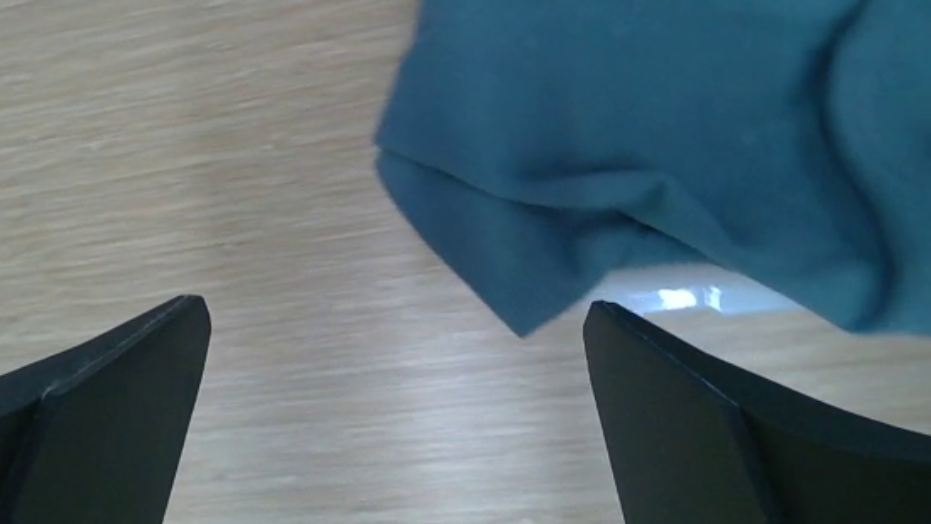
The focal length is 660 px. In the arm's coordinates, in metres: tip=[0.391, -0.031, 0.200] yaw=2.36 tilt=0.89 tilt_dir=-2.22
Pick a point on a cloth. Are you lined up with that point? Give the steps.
Cloth: at (673, 61)
Spot straight below the gripper: (458, 274)
Error right in the image ≈ 0.080 m
Error up in the image ≈ 0.077 m
Image right, in the arm's axes = (cos(yaw), sin(yaw)) = (cos(2.36), sin(2.36)) = (-0.710, 0.704)
Image up, in the arm's axes = (-sin(yaw), cos(yaw)) = (-0.704, -0.710)
Move = error right * image right + error up * image up = 0.080 * (-0.710, 0.704) + 0.077 * (-0.704, -0.710) = (-0.111, 0.002) m
Target = tip + move = (0.391, -0.031) + (-0.111, 0.002) = (0.280, -0.029) m
Distance to move = sqrt((-0.111)^2 + 0.002^2) = 0.111 m
Lined up (within 0.02 m)? 0.111 >= 0.02, so no
